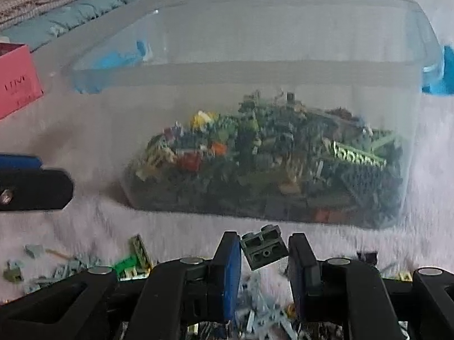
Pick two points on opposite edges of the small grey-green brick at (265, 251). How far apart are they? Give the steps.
True size ≈ 1.3 cm
Edge pixels: (257, 231), (271, 263)
Size in pixels = √((271 − 257)² + (263 − 231)²) = 35 px
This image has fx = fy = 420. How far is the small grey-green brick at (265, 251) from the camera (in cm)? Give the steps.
Distance = focal length × true size / size in pixels = 420 × 1.3 / 35 = 15.6 cm
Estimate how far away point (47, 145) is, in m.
0.491
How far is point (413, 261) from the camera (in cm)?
28.0
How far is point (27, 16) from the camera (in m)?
1.050
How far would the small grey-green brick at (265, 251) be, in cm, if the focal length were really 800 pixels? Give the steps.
Distance = focal length × true size / size in pixels = 800 × 1.3 / 35 = 29.7 cm
